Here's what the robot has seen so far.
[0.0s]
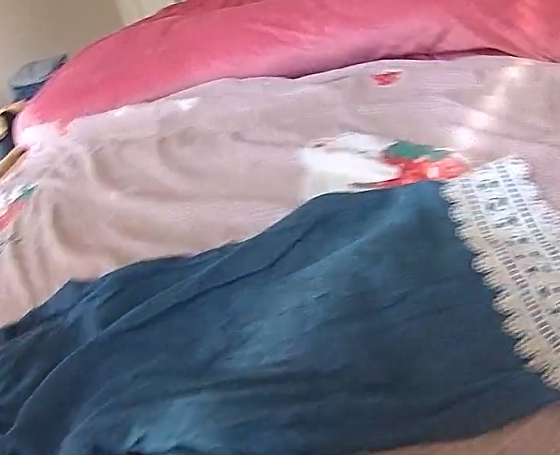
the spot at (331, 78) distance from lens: 605 millimetres
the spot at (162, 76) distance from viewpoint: 764 millimetres
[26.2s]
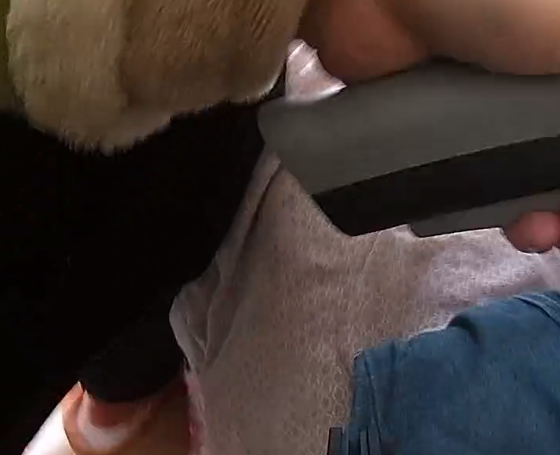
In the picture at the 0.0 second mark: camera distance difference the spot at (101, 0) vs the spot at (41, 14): 555 millimetres
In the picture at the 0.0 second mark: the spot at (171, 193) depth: 483 millimetres
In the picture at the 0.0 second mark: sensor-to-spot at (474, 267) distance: 278 millimetres
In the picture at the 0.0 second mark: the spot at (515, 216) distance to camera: 305 millimetres
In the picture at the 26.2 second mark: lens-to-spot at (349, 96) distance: 102 millimetres
